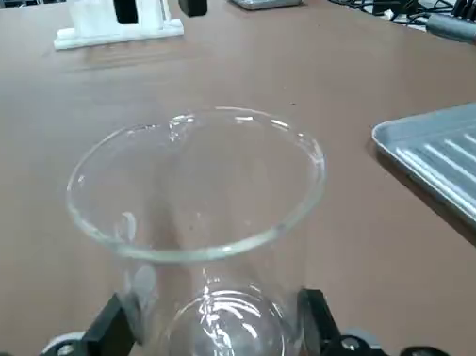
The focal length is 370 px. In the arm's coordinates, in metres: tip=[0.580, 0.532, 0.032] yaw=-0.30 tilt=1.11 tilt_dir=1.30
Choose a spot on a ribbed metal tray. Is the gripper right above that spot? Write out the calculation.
Ribbed metal tray: at (473, 153)
Spot straight below the gripper: (225, 324)
Error right in the picture ≈ 0.187 m
Error up in the picture ≈ 0.141 m
Picture right, in the arm's axes = (cos(yaw), sin(yaw)) = (cos(-0.30), sin(-0.30)) = (0.955, -0.296)
Picture up, in the arm's axes = (-sin(yaw), cos(yaw)) = (0.296, 0.955)
Move = error right × picture right + error up × picture up = 0.187 × (0.955, -0.296) + 0.141 × (0.296, 0.955) = (0.220, 0.079) m
Target = tip + move = (0.580, 0.532) + (0.220, 0.079) = (0.800, 0.611) m
Distance to move = √(0.220² + 0.079²) = 0.234 m
Lined up (within 0.02 m)? 0.234 ≥ 0.02, so no
